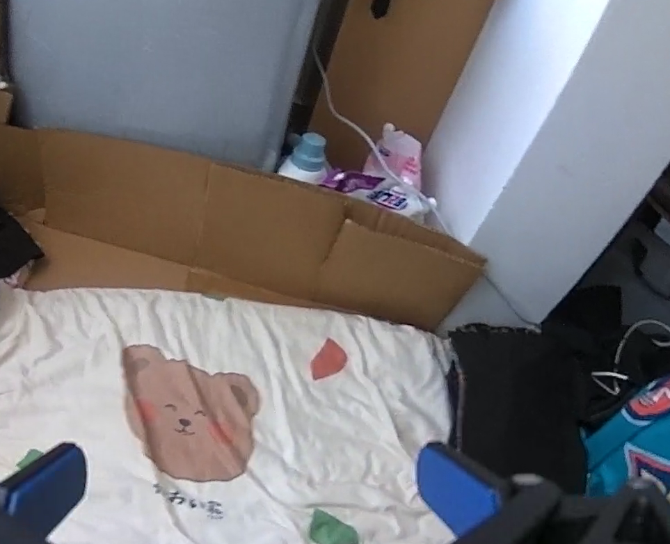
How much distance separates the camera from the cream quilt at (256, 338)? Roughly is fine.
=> 0.81m
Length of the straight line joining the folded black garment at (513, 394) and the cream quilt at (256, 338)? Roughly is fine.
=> 0.42m
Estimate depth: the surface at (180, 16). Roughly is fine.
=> 0.62m
